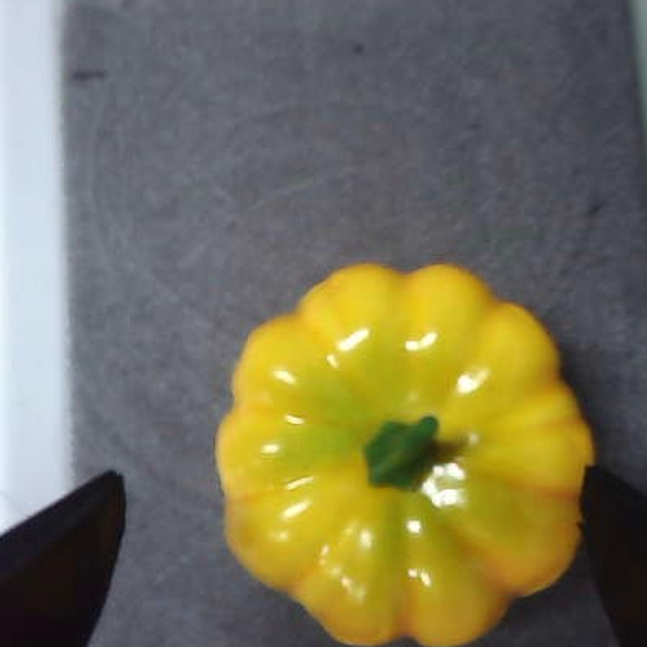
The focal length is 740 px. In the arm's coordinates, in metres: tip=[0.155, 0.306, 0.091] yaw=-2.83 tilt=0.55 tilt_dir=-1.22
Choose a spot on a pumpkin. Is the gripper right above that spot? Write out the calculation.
Pumpkin: pixel (472, 401)
Where the gripper would land: (359, 489)
Offset right in the image ~ 0.021 m
Offset up in the image ~ 0.016 m
Image right, in the arm's axes = (cos(yaw), sin(yaw)) = (cos(-2.83), sin(-2.83)) = (-0.952, -0.307)
Image up, in the arm's axes = (-sin(yaw), cos(yaw)) = (0.307, -0.952)
Move = offset right * image right + offset up * image up = 0.021 * (-0.952, -0.307) + 0.016 * (0.307, -0.952) = (-0.015, -0.022) m
Target = tip + move = (0.155, 0.306) + (-0.015, -0.022) = (0.140, 0.284) m
Distance to move = sqrt((-0.015)**2 + (-0.022)**2) = 0.027 m
Lined up (within 0.02 m)? 0.027 >= 0.02, so no
